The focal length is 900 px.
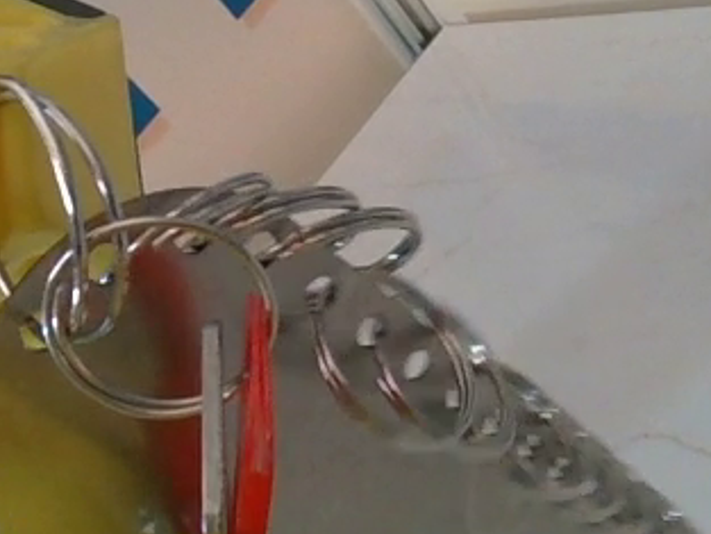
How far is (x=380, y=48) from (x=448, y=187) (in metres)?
0.267

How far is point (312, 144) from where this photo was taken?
0.859 m

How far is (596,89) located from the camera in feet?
2.099

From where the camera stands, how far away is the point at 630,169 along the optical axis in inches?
22.30

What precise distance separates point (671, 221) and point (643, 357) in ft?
0.297

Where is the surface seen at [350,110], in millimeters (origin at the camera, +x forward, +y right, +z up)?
(877, -6, 152)

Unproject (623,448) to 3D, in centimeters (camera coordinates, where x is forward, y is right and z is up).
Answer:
(44.3, 12.5, -8.6)

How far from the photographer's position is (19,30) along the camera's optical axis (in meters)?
0.098

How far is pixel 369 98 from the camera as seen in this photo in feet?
2.910

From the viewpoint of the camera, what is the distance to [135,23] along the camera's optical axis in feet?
2.417

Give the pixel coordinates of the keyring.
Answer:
(375, 332)

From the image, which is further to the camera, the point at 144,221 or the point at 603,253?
the point at 603,253

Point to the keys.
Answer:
[257,441]

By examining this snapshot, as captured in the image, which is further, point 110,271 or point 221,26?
point 221,26

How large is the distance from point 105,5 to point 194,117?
4.81 inches

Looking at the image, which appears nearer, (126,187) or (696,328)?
(126,187)

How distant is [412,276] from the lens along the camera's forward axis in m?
0.627

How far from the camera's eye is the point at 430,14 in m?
0.870

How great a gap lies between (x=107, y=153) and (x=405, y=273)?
53.9 cm
